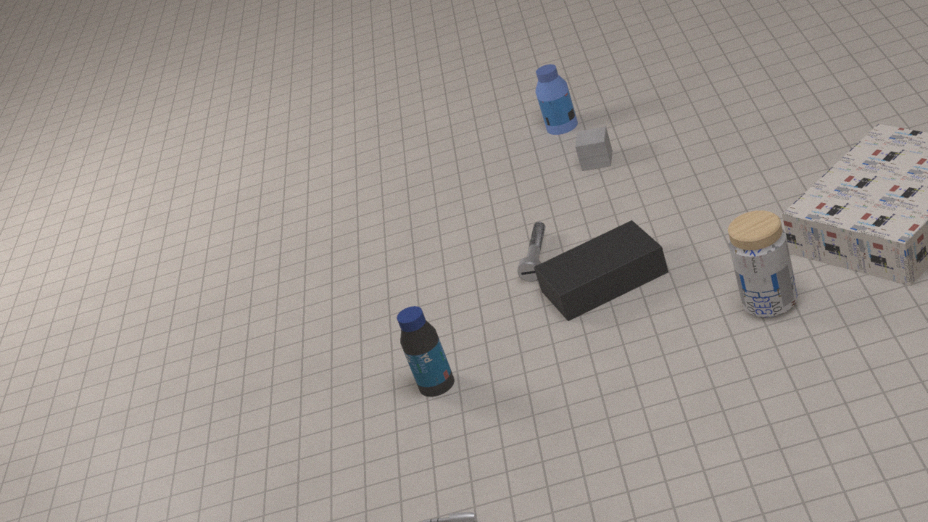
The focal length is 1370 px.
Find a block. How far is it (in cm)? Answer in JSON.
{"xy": [594, 148], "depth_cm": 185.6}
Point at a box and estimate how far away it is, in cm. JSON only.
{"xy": [601, 270], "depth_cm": 160.2}
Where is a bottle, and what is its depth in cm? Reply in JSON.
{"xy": [554, 101], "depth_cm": 195.3}
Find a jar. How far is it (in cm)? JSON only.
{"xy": [762, 264], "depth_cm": 145.8}
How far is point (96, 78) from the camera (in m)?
2.727
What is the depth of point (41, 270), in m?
2.111
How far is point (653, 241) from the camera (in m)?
1.619
